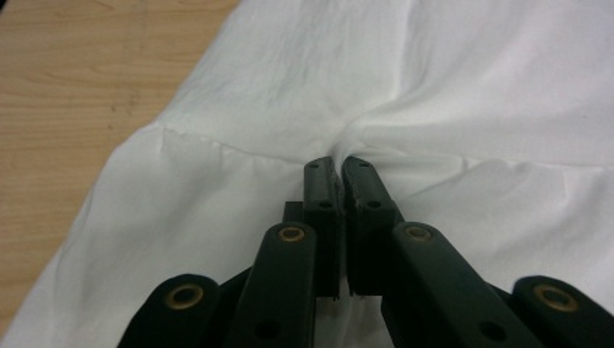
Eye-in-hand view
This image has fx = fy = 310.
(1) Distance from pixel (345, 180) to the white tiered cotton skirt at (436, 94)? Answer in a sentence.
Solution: Taking depth into account, the white tiered cotton skirt at (436, 94) and pixel (345, 180) are 6 cm apart.
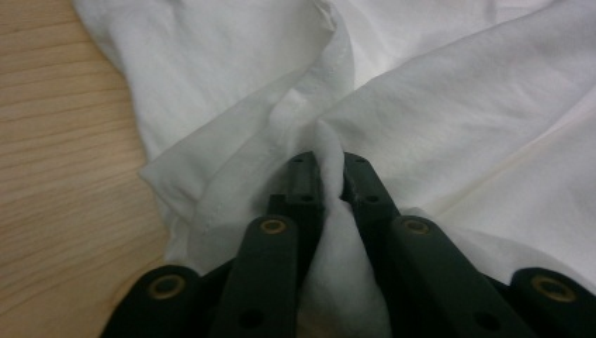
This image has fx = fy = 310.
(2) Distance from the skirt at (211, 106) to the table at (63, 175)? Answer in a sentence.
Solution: Taking depth into account, the table at (63, 175) and the skirt at (211, 106) are 6 cm apart.
